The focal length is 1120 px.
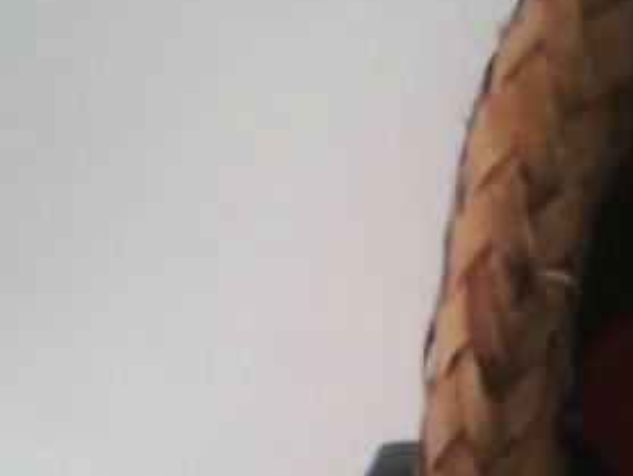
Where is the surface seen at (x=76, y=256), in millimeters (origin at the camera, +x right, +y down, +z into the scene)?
(-72, 5, 357)

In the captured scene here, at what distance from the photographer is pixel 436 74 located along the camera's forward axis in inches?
14.33

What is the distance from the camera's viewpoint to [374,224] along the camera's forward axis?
35.4cm

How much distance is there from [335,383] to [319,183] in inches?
2.50

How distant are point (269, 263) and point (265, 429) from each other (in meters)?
0.05

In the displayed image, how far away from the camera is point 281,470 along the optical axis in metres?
0.34

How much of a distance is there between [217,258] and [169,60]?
0.221ft

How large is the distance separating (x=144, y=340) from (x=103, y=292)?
0.02 m

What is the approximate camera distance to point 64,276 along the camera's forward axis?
14.02 inches

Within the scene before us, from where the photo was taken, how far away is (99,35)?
14.71 inches

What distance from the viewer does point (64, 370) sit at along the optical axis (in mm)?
349

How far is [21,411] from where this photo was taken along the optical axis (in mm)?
347

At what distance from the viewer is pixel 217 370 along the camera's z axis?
0.35 m

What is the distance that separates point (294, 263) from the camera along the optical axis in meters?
0.35

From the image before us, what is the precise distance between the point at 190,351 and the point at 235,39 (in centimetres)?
10.2

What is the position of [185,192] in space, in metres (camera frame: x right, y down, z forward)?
(-0.040, -0.014, 0.360)

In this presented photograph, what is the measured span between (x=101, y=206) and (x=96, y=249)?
0.01m

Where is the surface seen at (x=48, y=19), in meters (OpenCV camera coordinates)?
(-0.085, -0.070, 0.376)
